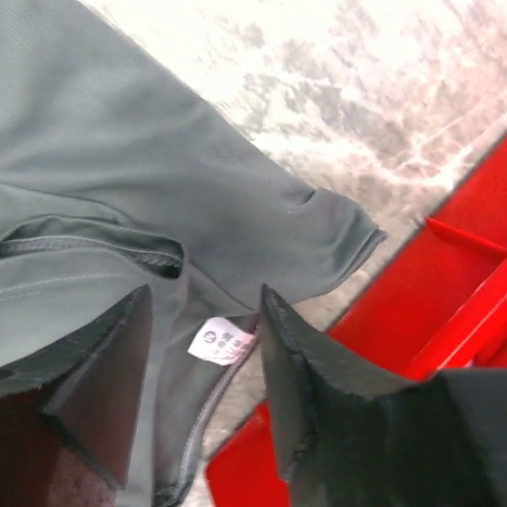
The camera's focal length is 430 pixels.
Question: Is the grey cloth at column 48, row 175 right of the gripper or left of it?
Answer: left

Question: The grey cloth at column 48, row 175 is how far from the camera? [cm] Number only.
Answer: 16.0

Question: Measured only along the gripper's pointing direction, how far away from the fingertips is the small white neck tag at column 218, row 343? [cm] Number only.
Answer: 2.5

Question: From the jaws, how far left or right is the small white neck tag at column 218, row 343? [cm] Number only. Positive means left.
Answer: -0.5

